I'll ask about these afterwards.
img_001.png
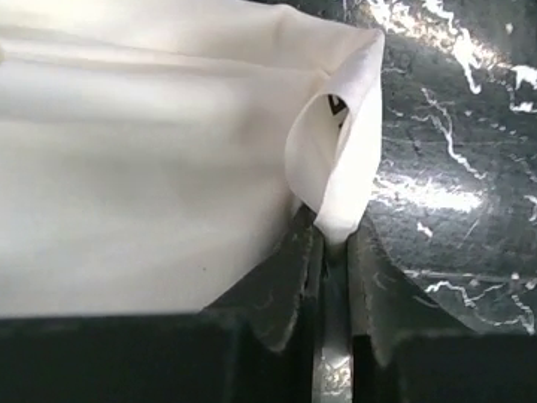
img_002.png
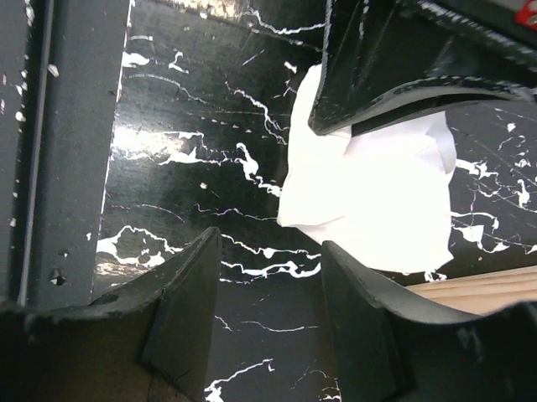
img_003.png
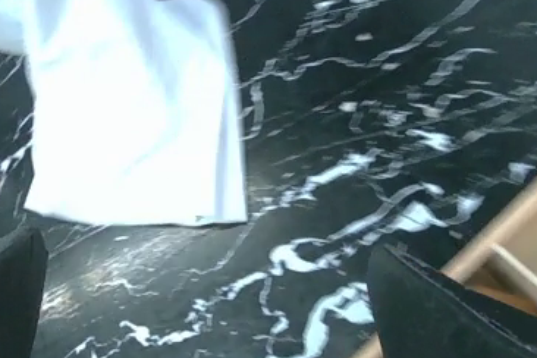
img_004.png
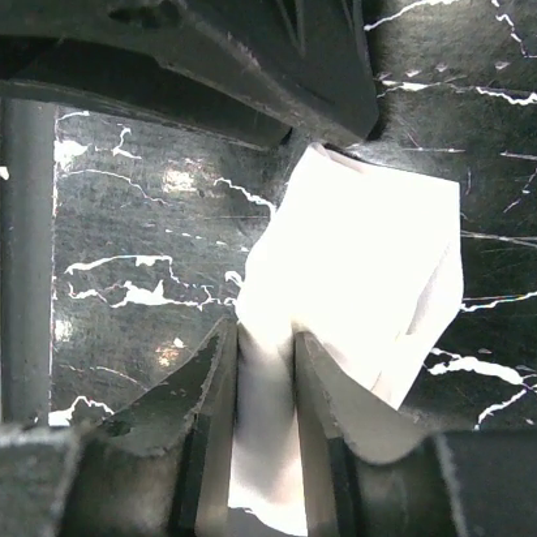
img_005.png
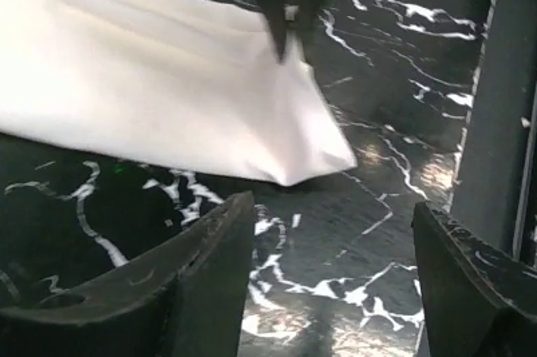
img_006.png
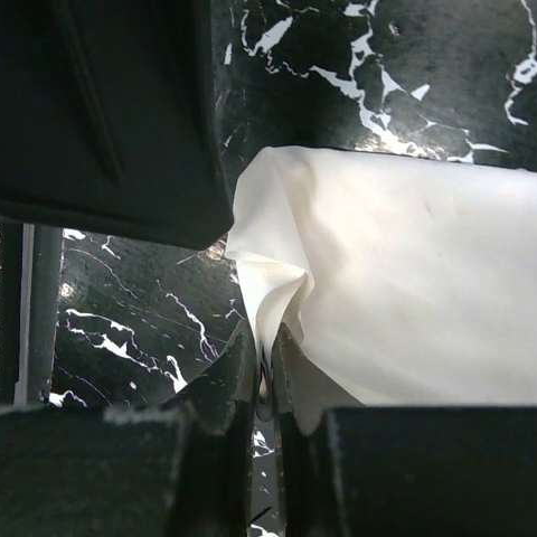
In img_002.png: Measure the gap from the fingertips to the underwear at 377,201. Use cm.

The gap is 9.8 centimeters.

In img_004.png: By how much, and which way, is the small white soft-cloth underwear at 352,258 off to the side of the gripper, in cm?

2.3 centimeters to the right, more or less.

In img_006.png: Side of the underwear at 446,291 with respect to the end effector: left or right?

Right, that's it.

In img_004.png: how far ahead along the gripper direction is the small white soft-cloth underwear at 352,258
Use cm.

About 1.1 centimeters.

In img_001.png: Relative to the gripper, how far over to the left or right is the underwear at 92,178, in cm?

I'd say 4.9 centimeters to the left.

